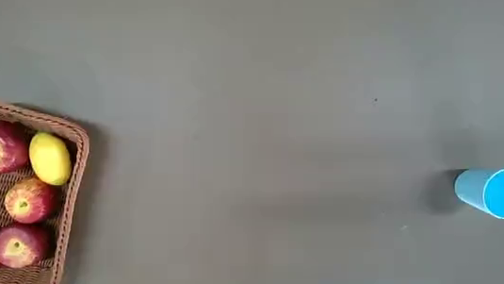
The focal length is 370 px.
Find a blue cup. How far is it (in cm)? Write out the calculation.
Pixel: (486, 188)
Edges: (484, 170), (484, 211)
Size in pixels = 211 - 170 = 41 px
Real size: about 6.4 cm
Depth = focal length * real size / size in pixels = 370 * 6.4 / 41 = 57.8 cm
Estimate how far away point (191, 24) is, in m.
0.588
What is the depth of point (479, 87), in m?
0.598
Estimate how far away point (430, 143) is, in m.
0.611
